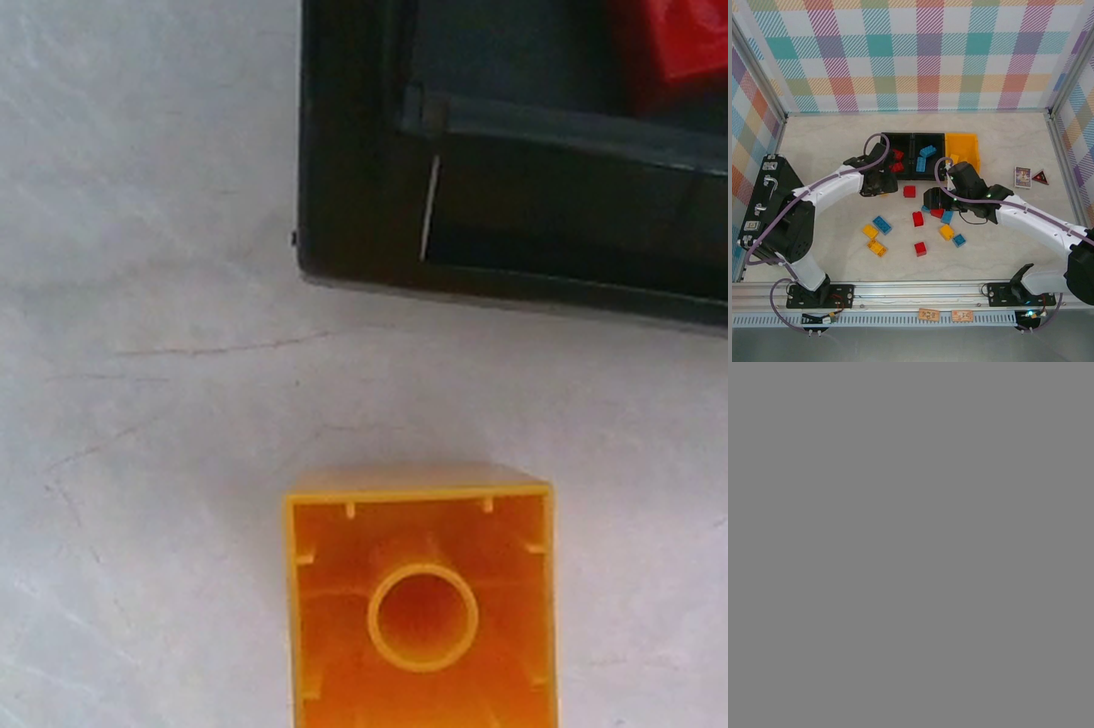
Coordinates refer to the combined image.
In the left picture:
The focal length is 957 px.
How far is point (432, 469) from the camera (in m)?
0.15
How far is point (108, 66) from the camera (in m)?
0.14
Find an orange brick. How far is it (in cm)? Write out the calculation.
Pixel: (423, 613)
Edges: (288, 618), (553, 614)
Apparent span = √((553 − 288)² + (618 − 614)²) = 265 px
Real span ≈ 3.1 cm
Depth = focal length × real span / apparent span = 957 × 3.1 / 265 = 11.2 cm
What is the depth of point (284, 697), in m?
0.15
